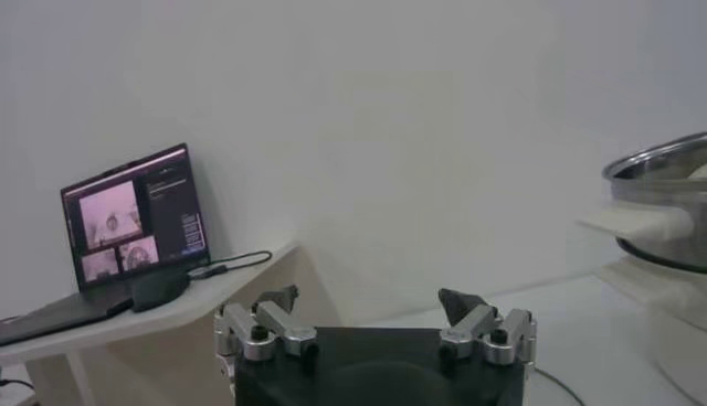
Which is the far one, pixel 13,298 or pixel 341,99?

pixel 13,298

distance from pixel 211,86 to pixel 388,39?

36.7 centimetres

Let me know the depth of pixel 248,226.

76.0 centimetres

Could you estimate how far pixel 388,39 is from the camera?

65.4 centimetres

